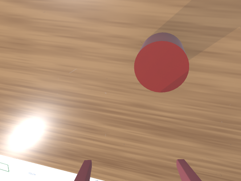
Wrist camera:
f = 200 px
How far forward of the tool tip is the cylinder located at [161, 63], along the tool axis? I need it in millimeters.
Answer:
Approximately 17 millimeters.
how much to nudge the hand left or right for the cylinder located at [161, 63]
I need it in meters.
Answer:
0.022 meters right.
